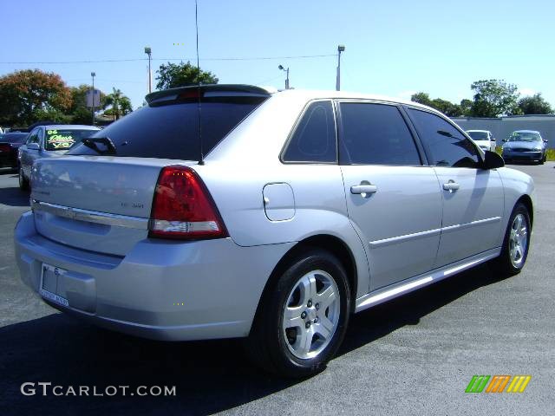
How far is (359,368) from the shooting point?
3.31 m

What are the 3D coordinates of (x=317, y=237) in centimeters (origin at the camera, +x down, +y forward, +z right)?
(17, 311, 23)

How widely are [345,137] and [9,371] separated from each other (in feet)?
8.18

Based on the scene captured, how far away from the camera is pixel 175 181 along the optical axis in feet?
8.70

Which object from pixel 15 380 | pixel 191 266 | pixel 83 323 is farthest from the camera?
pixel 83 323

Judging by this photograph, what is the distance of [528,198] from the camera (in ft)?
18.2

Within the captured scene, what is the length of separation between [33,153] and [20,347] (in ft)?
27.8

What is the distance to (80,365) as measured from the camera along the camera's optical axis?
3.31 meters

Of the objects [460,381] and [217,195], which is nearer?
[217,195]

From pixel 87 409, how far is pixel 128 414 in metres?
0.23

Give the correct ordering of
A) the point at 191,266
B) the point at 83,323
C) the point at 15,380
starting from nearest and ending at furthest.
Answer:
the point at 191,266, the point at 15,380, the point at 83,323

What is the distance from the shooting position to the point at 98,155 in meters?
3.26

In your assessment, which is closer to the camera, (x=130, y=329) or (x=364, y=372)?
(x=130, y=329)

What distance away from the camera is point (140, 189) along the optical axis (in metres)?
2.71

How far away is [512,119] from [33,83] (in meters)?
58.1

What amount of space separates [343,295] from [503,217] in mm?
2456

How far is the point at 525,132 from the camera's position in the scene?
1075 inches

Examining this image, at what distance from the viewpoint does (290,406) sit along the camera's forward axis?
9.31 ft

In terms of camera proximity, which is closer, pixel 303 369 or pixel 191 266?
pixel 191 266

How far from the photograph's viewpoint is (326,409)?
9.20ft

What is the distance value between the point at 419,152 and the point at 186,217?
2182 mm

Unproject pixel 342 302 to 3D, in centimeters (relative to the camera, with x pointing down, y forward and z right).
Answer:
(58, 332, 40)

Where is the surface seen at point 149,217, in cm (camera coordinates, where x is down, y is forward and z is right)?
(4, 266, -63)
